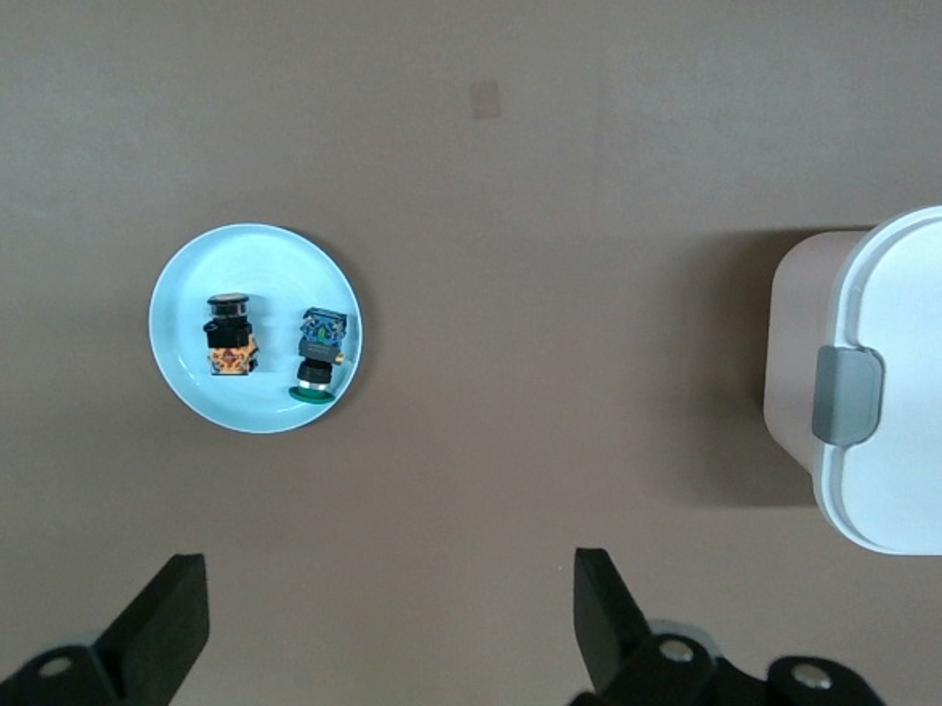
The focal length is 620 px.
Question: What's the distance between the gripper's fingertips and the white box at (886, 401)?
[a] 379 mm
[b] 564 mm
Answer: [a]

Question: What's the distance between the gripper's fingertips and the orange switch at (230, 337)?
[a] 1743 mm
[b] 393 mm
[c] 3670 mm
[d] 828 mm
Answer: [b]

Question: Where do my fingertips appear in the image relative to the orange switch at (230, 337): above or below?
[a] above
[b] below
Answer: [b]

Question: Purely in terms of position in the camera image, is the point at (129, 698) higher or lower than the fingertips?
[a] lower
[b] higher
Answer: [a]

